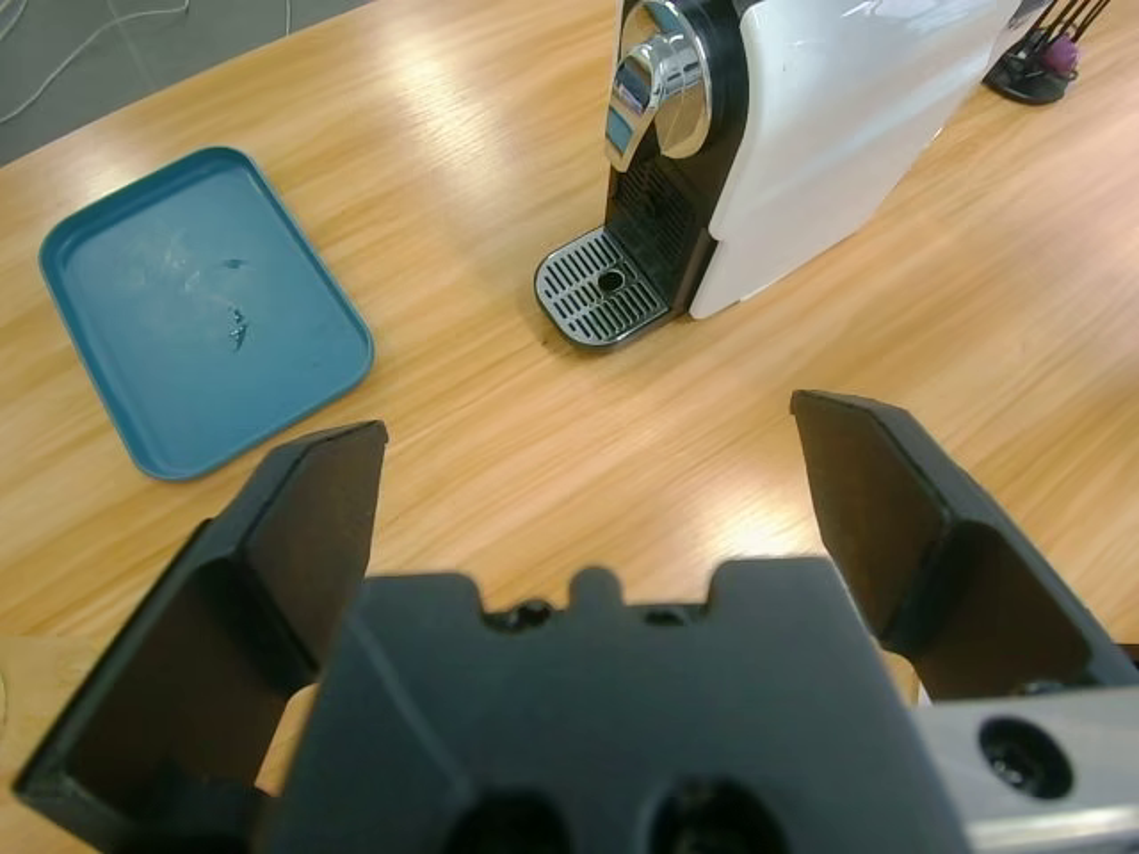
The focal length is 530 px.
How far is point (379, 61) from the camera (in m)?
0.450
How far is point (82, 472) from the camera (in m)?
0.346
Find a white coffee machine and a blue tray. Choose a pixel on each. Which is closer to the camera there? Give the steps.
White coffee machine: pixel (766, 120), depth ~ 22.6 cm
Blue tray: pixel (210, 328), depth ~ 37.5 cm
Depths: 22.6 < 37.5
Answer: white coffee machine
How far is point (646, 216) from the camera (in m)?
0.335
